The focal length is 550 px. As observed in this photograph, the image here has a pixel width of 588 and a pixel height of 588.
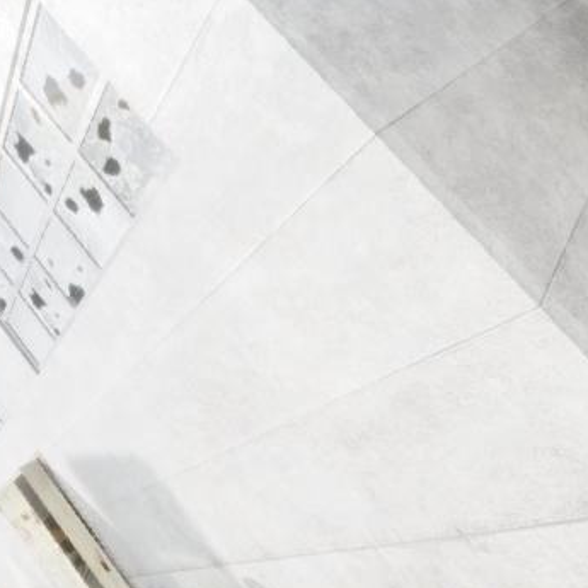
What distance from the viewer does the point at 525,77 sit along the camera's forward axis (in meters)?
5.18

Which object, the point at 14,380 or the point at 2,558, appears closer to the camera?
the point at 14,380

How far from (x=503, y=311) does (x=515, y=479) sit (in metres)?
1.31

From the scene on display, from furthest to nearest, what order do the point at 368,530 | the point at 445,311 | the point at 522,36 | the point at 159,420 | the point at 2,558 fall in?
the point at 2,558
the point at 159,420
the point at 522,36
the point at 368,530
the point at 445,311

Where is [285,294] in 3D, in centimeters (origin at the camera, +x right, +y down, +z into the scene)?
(-10, -2, 442)

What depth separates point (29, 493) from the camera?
2954cm

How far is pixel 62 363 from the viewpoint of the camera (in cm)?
751

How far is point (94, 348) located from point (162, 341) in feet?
4.90

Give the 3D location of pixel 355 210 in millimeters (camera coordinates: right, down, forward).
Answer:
(378, -567, 3686)

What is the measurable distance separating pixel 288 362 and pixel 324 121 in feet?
7.09

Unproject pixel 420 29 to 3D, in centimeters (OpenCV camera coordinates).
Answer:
(100, -217, 447)

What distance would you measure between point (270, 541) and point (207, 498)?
909 millimetres

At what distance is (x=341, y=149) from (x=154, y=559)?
26.0 feet

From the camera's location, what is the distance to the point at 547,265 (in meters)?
3.70

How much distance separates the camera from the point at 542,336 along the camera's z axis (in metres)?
3.49

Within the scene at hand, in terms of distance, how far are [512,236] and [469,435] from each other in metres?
1.43

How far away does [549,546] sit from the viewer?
4.30m

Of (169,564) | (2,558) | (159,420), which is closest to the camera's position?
(159,420)

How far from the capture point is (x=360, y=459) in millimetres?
4938

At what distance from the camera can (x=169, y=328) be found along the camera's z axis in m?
5.56

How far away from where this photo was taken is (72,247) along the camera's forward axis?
16.6 m

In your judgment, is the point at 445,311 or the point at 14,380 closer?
the point at 445,311

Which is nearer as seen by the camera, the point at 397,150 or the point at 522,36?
the point at 397,150
